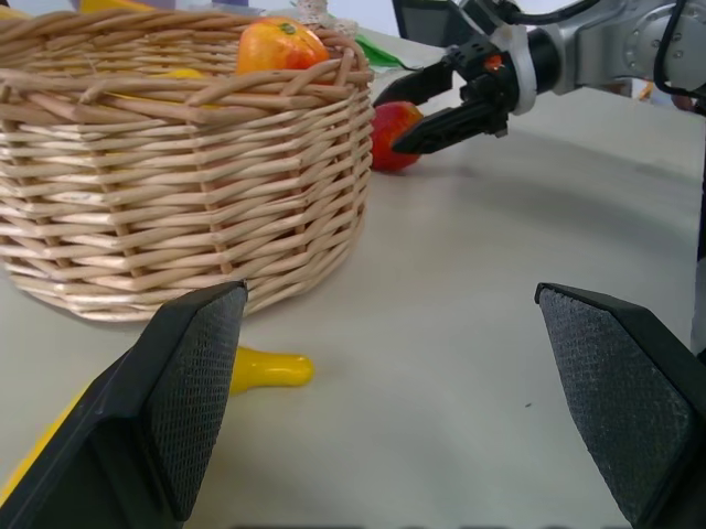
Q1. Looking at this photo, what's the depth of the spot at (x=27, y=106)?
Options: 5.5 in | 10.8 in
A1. 5.5 in

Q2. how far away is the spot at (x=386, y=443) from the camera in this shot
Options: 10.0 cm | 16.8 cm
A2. 16.8 cm

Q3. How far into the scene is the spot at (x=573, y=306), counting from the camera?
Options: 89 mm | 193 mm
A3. 89 mm

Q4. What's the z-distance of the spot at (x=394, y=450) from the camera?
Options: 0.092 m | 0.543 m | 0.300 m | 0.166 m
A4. 0.166 m

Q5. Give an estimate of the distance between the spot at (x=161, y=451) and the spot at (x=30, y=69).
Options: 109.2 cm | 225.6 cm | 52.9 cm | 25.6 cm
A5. 25.6 cm

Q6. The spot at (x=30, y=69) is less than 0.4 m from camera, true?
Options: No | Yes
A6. Yes

